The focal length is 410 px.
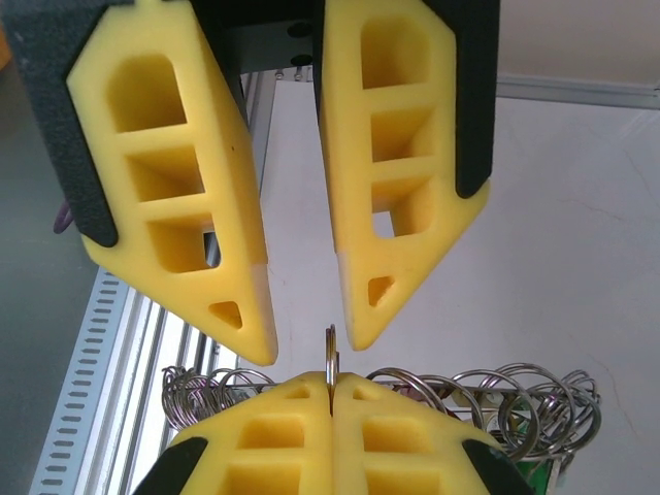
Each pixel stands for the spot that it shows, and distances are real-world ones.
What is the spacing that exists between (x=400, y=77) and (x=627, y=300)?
54.9 centimetres

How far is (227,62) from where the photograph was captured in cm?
9.3

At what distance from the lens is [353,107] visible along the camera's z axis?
63mm

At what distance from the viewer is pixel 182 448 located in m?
0.060

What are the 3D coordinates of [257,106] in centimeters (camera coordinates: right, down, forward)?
(-10.2, -20.4, 58.5)

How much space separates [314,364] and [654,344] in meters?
0.391

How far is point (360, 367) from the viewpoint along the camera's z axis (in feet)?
1.417

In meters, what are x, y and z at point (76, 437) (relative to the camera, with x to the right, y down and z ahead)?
(-0.243, 0.184, 0.388)

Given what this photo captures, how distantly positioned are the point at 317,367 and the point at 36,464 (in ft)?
0.911

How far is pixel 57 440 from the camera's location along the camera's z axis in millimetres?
386

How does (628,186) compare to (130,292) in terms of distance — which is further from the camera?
(628,186)

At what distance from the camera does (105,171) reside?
0.203ft

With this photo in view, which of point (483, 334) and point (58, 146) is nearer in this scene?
point (58, 146)

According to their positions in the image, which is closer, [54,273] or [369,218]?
[369,218]

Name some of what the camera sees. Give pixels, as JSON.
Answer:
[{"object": "keyring", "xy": [330, 356]}]

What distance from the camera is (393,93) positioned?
0.063m

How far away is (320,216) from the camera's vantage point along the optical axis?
51.0 cm
